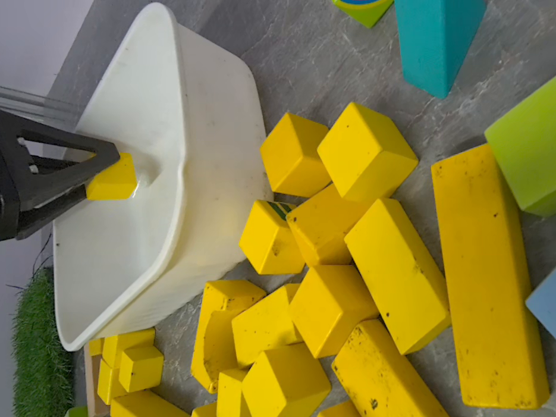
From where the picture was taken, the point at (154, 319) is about 355 mm away.
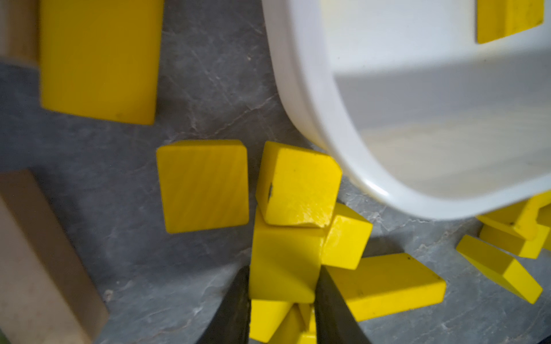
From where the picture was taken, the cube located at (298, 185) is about 79 mm away.
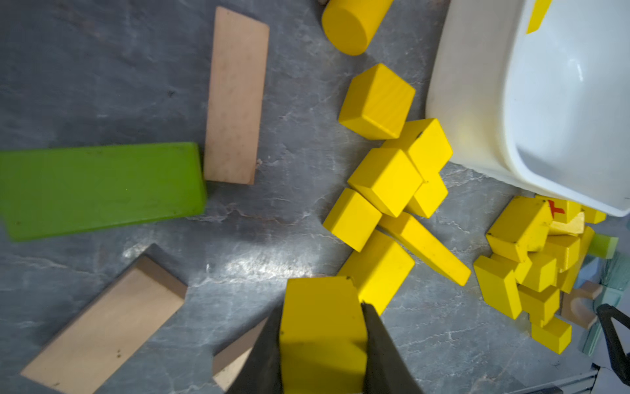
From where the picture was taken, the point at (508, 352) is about 302 mm away.
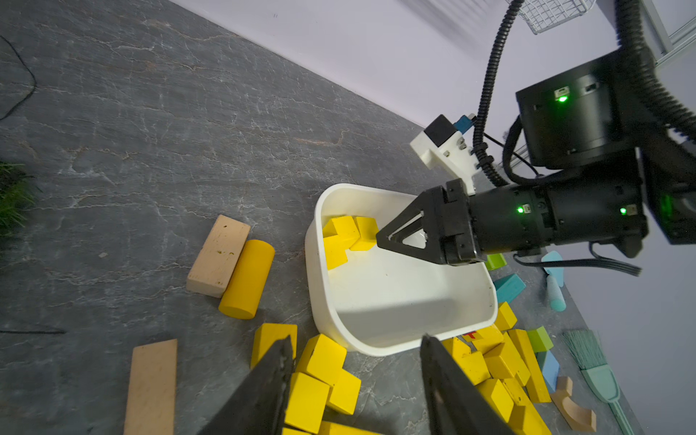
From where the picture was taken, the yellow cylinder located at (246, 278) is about 210 mm away.
